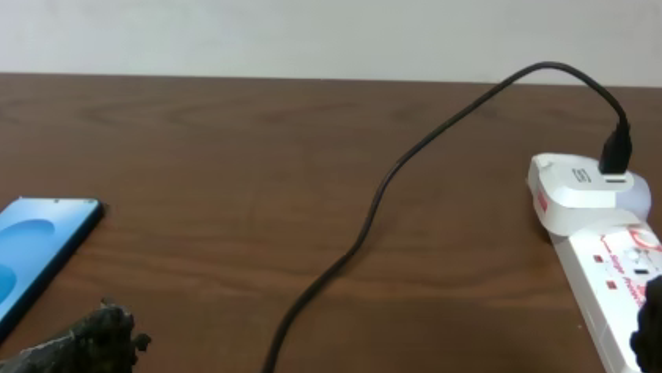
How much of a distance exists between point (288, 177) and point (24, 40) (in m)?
0.429

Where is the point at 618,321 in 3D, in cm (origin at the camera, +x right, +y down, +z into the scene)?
(15.6, 7.3, 26.9)

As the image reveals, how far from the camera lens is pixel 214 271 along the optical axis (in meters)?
0.349

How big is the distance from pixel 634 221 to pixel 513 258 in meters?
0.082

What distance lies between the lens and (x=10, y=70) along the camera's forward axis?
66.1cm

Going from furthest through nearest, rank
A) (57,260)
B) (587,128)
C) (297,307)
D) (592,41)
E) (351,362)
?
(592,41)
(587,128)
(57,260)
(297,307)
(351,362)

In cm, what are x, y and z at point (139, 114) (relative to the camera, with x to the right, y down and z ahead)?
(-20.1, -7.7, 54.8)

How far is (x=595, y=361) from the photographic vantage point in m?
0.277

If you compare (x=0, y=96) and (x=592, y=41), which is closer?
(x=592, y=41)

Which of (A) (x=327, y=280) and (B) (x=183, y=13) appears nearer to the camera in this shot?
(A) (x=327, y=280)

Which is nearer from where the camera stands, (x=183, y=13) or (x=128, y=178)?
(x=128, y=178)

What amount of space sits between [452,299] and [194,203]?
0.702ft

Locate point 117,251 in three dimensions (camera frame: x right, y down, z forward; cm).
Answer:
(-14.9, 4.5, 37.0)

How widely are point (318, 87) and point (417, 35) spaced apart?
128 millimetres

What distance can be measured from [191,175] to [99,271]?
11.9 centimetres

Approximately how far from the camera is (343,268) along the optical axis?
347 millimetres

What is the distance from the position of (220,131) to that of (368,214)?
20.2 centimetres

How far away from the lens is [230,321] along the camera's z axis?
31.3 centimetres

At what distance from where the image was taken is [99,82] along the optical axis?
618mm

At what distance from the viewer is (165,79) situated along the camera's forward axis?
0.623 meters

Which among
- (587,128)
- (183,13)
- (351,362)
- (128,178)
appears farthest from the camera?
(183,13)

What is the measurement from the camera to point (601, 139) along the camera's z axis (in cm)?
47.7

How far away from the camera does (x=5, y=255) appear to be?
35.8 cm
